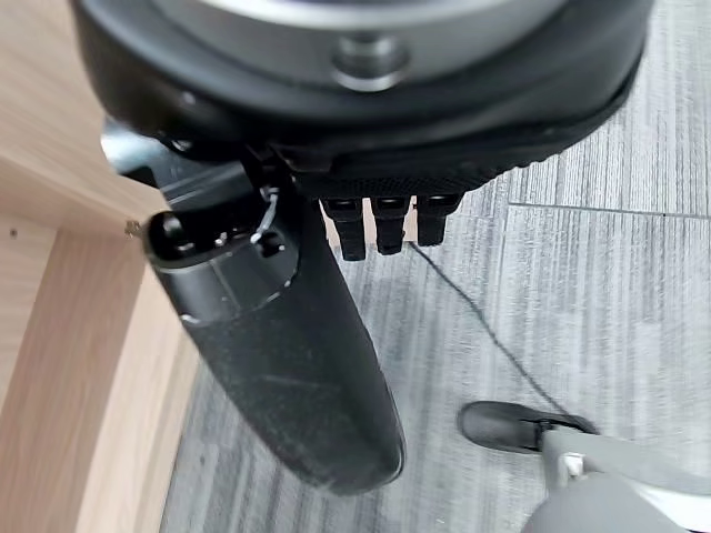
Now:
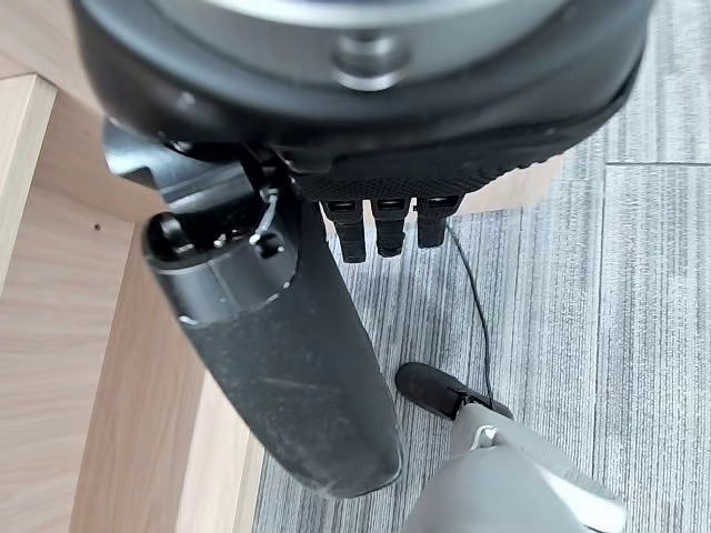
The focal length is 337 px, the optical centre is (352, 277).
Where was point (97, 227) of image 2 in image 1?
[13, 233]
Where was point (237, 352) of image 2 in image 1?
on the gripper
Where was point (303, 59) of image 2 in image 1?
on the gripper
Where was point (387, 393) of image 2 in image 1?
on the gripper
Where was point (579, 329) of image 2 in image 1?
[474, 358]
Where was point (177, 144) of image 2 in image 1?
on the gripper
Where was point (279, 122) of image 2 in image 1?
on the gripper
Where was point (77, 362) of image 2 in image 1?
out of view
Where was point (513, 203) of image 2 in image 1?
hidden
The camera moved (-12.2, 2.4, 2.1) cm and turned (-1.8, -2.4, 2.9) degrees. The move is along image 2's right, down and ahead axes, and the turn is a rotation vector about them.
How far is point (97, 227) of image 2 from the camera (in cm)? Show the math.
In image 1: (13, 233)
Lens distortion: small
Corrected for the turn = (13, 233) rotated by (1.8, 2.4, -2.9) degrees = (37, 240)
Disparity in x = 37 - 97 = -60 px
Pixels from centre = 37 - 352 = -315 px
Depth = (focal length * move right - pixels from centre * move ahead) / disparity = (337 * (-12.2) - (-315) * 2.1) / (-60) = (-4111.4 - (-661.5)) / (-60) = -3449.9 / (-60) = 57.5 cm
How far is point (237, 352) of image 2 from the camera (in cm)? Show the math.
In image 1: it moves with the camera, so can't triangulate
Depth ~ 6.7 cm
